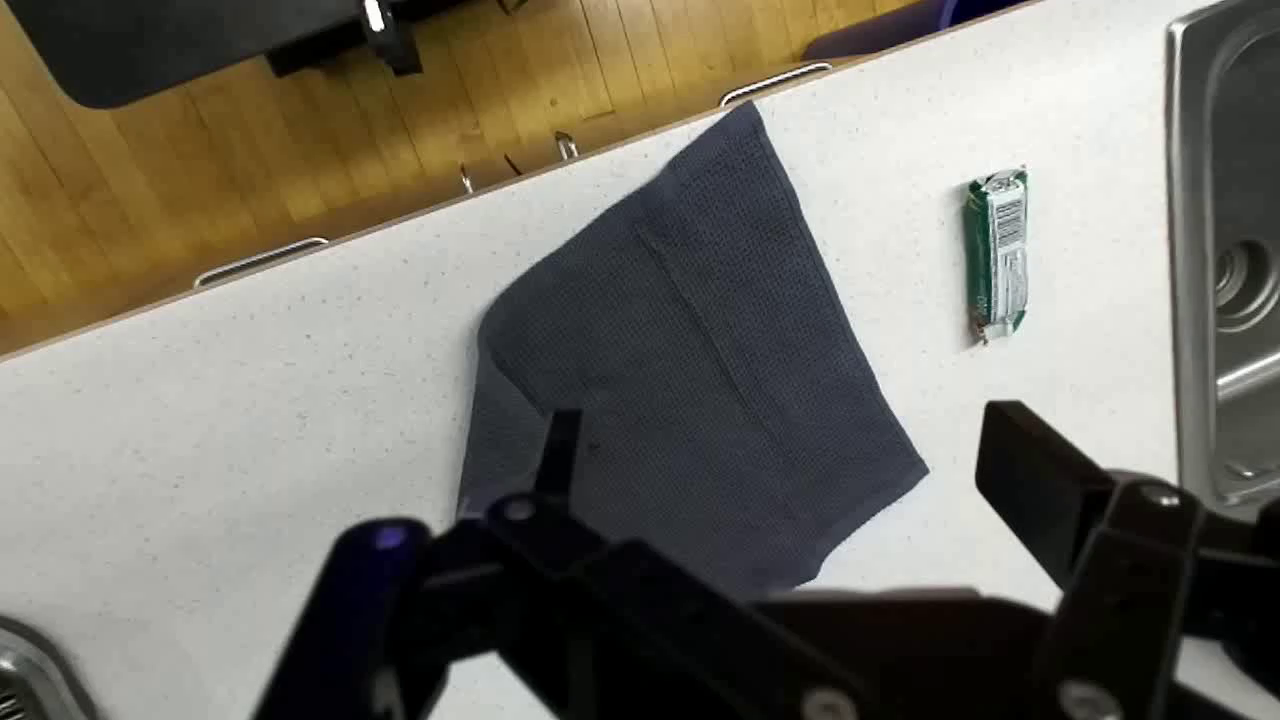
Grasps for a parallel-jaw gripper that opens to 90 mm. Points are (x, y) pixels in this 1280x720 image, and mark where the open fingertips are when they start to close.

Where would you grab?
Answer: [[941, 232], [1038, 217]]

